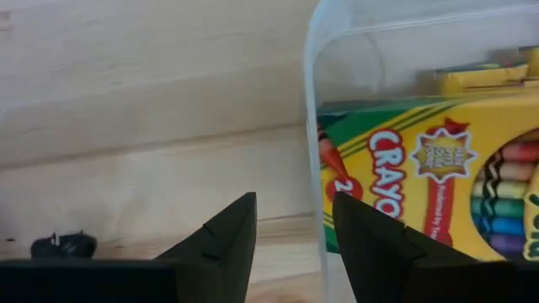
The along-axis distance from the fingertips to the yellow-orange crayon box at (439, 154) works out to 1.3 cm.
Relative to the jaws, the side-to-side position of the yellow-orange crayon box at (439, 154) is 6.1 cm right.
